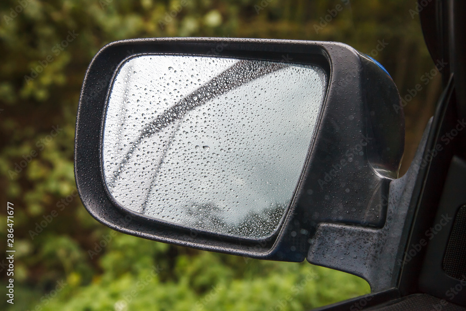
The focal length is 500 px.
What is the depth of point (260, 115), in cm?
40.7
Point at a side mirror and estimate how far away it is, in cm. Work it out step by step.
Pixel: (236, 143)
Opposite edges: (77, 141), (403, 145)
Span in the image = sqrt((403 - 77)^2 + (145 - 141)^2) = 326 px
Actual span ≈ 26.7 cm
Distance from the camera = focal length * actual span / span in the image = 500 * 26.7 / 326 = 41.0 cm
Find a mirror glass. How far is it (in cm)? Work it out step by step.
Pixel: (210, 140)
Opposite edges: (102, 151), (312, 131)
Span in the image = sqrt((312 - 102)^2 + (151 - 131)^2) = 211 px
Actual span ≈ 17.9 cm
Distance from the camera = focal length * actual span / span in the image = 500 * 17.9 / 211 = 42.4 cm
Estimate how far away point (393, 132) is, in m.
0.37
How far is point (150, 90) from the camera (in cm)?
46.1
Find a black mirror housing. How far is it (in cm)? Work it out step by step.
Pixel: (328, 164)
Opposite edges: (77, 141), (403, 145)
Span in the image = sqrt((403 - 77)^2 + (145 - 141)^2) = 326 px
Actual span ≈ 22.8 cm
Distance from the camera = focal length * actual span / span in the image = 500 * 22.8 / 326 = 35.0 cm
